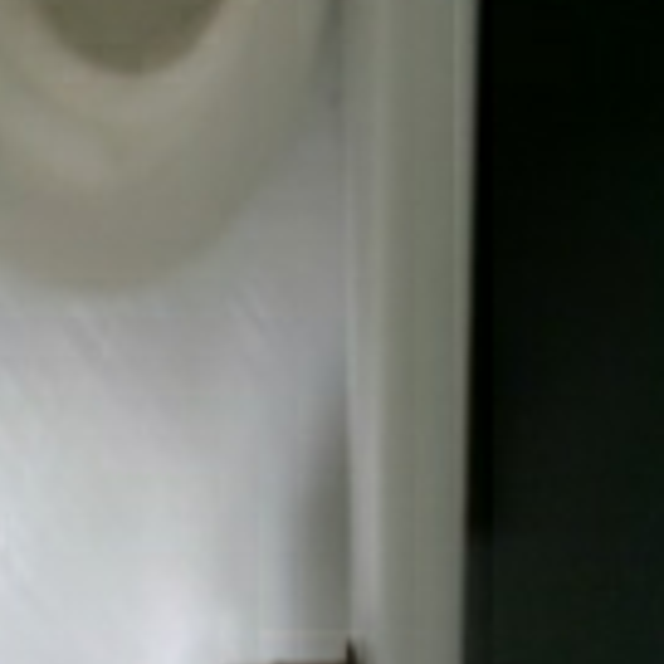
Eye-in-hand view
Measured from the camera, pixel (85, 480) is 0.08 meters away.
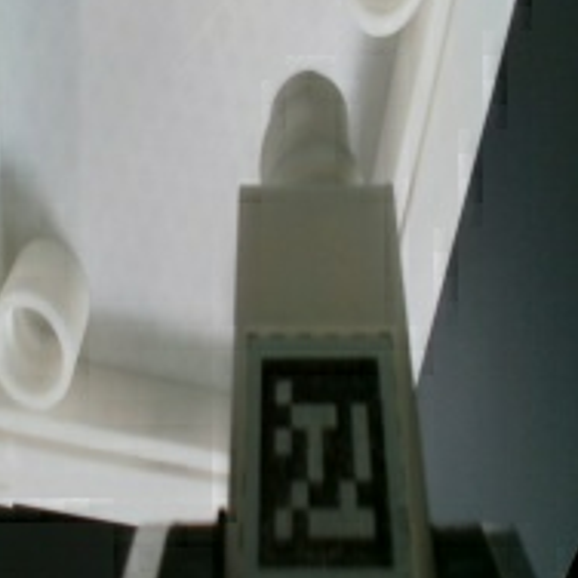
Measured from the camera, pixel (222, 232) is 0.21 meters away.
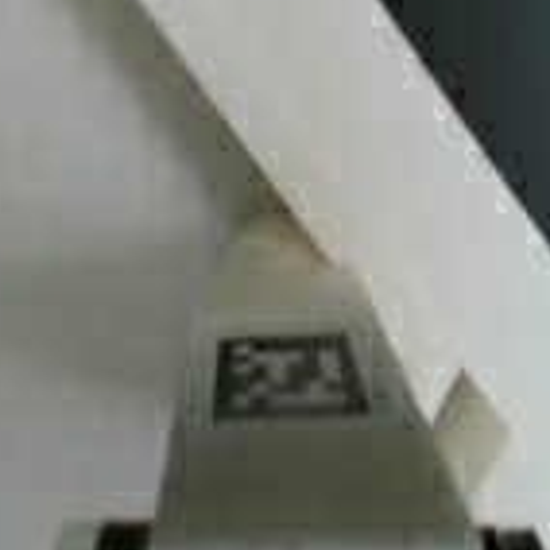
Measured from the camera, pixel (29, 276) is 0.14 meters away.
